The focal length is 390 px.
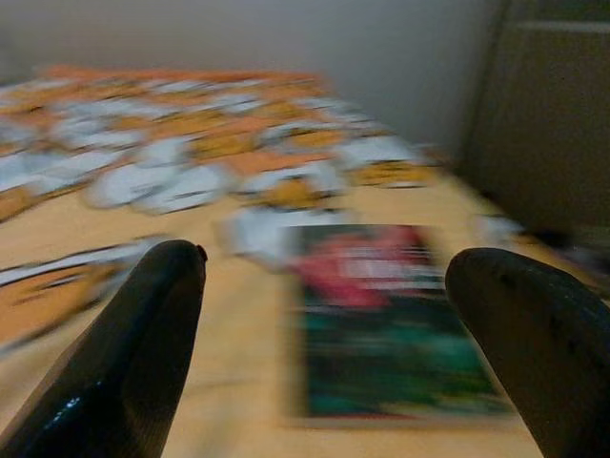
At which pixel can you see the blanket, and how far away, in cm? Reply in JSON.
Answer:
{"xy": [144, 173], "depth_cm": 56.3}

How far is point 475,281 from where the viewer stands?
3.62 inches

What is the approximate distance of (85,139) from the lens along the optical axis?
693mm

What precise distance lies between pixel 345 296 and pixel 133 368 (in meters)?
0.291

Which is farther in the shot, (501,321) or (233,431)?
(233,431)

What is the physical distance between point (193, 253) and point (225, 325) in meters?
0.221

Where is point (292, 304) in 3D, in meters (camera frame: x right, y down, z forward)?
(-0.011, 0.066, 0.327)

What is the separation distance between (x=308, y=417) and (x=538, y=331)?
0.211 metres

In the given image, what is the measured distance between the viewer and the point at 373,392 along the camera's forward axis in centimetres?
26.7

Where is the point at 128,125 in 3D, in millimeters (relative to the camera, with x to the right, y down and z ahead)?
(-364, -207, 792)

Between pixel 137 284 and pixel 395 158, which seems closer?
pixel 137 284

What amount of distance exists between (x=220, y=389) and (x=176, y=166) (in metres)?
0.419

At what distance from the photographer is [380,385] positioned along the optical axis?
27.2 centimetres

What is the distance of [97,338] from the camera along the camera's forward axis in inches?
2.43

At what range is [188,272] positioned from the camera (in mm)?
86

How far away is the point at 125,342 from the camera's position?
0.061 meters

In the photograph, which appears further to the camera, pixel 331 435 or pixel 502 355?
pixel 331 435

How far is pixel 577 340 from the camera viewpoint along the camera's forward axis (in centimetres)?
6.3
